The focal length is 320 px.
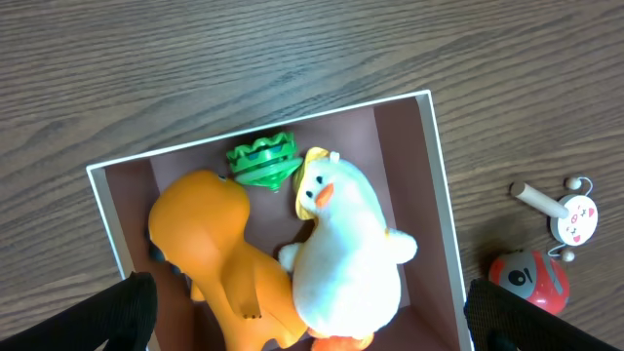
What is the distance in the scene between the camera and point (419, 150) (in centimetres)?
20.1

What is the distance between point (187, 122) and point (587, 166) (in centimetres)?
37.9

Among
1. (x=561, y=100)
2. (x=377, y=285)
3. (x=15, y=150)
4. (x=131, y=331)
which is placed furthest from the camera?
(x=561, y=100)

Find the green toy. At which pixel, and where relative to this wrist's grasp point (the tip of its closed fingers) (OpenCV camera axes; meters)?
(260, 163), offset (-0.034, -0.043, 0.117)

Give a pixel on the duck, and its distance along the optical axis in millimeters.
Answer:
(347, 254), 205 millimeters

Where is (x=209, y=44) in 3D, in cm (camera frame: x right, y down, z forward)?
(-8.1, -10.3, 24.5)

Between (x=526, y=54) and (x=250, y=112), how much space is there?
257mm

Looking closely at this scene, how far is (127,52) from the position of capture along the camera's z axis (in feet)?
0.78

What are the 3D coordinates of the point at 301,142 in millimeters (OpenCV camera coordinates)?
(-10, -28, 263)

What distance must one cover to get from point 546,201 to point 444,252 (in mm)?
160

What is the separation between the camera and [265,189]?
263 mm

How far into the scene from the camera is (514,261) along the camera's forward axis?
10.62 inches

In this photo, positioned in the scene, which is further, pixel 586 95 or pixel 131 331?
pixel 586 95

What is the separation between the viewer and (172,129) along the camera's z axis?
248 millimetres

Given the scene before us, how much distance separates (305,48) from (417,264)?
19.8cm

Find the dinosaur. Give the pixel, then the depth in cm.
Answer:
(211,254), 20.1 cm

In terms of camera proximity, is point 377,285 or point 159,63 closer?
point 377,285

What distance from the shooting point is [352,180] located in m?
0.22

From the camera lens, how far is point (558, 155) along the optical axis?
0.31m

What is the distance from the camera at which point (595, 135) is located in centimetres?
31.0
